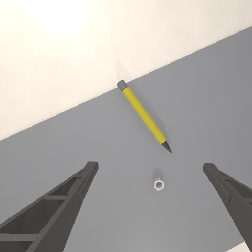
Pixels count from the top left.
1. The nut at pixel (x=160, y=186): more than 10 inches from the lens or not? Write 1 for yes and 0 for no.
0
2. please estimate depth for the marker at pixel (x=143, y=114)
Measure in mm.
210 millimetres.
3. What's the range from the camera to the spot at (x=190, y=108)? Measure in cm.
21.9 centimetres.
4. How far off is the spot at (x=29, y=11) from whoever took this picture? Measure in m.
0.233 metres.
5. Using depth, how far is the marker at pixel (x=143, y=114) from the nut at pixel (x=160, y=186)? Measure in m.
0.123 metres.
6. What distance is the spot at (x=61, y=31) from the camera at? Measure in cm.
23.1 centimetres.
